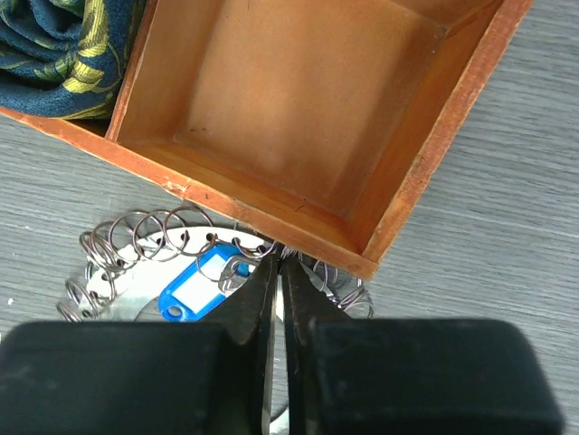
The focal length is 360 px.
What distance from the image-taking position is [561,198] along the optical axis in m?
0.146

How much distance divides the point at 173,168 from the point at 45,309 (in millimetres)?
125

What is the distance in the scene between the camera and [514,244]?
0.501ft

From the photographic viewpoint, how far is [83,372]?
3.2 cm

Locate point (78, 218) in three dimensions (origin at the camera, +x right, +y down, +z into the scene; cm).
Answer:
(-9.5, -0.1, 16.3)

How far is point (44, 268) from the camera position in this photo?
0.170 meters

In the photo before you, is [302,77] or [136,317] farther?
[136,317]

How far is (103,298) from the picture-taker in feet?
0.562

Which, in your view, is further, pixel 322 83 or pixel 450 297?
pixel 450 297

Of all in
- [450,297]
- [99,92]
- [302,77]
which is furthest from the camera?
[450,297]

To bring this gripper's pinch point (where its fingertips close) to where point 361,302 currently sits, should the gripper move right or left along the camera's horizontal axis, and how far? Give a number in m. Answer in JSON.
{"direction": "right", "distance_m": 0.037}

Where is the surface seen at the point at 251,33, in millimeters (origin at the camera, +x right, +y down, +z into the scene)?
(-13, -71, 135)

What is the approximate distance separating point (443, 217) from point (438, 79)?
0.061 meters

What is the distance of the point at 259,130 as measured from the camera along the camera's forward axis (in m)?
0.144

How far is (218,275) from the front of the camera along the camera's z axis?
0.164 metres

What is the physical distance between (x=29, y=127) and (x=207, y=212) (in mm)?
86

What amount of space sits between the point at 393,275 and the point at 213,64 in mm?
117

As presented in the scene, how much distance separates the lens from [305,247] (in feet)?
0.355

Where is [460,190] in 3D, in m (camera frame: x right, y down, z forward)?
(0.074, -0.013, 0.148)

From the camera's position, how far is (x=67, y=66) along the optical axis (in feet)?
0.307

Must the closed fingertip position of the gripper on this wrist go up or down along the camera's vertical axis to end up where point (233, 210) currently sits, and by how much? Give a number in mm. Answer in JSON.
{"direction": "up", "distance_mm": 21}

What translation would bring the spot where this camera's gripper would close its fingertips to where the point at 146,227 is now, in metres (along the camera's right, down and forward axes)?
(-0.061, -0.015, 0.012)

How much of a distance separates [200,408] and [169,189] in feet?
0.261

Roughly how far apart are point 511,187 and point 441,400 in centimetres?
14.5

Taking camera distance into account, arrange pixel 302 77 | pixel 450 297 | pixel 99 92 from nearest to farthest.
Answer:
pixel 99 92 < pixel 302 77 < pixel 450 297

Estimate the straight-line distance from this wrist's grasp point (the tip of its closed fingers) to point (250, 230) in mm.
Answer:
21

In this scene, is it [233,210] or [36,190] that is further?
[36,190]
